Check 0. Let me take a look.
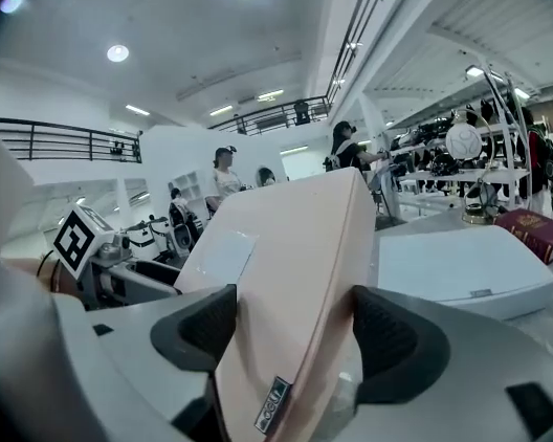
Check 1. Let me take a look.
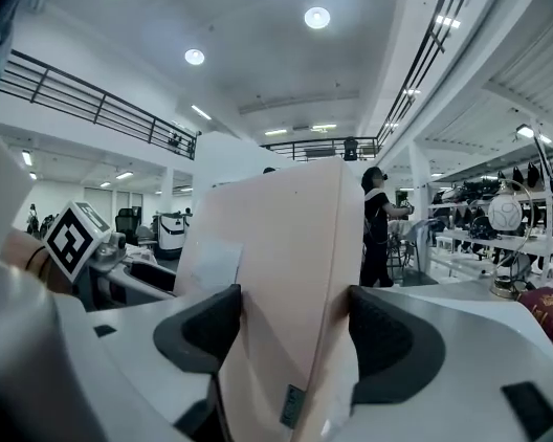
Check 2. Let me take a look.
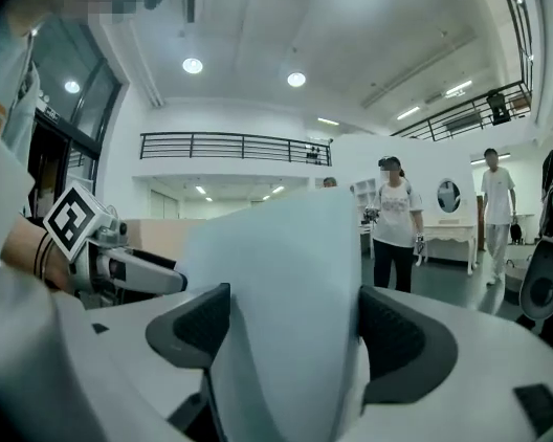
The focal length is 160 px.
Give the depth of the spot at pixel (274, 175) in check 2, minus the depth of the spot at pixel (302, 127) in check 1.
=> -2.56m
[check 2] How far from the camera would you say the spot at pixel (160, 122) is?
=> about 3.75m
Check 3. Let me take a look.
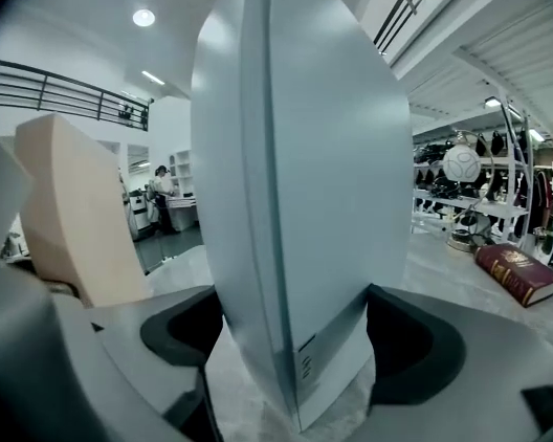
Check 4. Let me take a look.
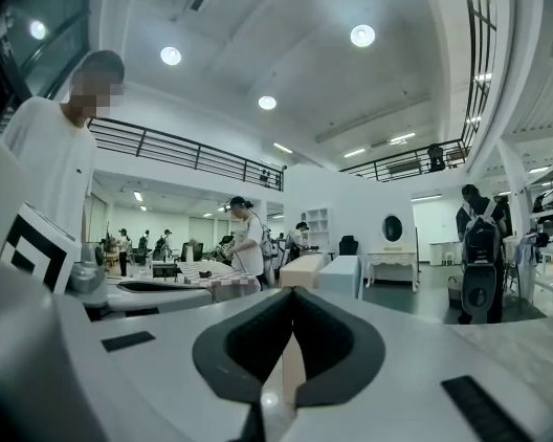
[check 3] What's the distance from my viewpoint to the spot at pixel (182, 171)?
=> about 3.52m
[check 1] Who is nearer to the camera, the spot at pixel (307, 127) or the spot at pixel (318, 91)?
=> the spot at pixel (318, 91)
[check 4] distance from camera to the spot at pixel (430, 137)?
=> about 4.68m
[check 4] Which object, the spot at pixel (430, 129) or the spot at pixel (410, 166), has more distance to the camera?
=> the spot at pixel (430, 129)
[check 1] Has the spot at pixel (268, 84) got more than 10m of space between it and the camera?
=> nope
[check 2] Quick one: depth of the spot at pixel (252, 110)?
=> about 4.61m
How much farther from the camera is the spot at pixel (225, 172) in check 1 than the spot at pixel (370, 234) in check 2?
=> 0.97m
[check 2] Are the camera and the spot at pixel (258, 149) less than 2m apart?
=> nope
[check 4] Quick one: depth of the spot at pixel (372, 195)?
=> about 3.26m
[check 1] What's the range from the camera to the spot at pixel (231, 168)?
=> about 4.07m
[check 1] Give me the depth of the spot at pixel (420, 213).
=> about 1.97m
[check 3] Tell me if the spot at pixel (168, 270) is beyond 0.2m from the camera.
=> yep
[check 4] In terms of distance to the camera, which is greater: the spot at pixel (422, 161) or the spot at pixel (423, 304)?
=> the spot at pixel (422, 161)
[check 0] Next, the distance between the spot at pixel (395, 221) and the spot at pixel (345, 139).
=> about 1.67m
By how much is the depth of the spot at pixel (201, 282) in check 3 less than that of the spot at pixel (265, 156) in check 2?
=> 4.28m
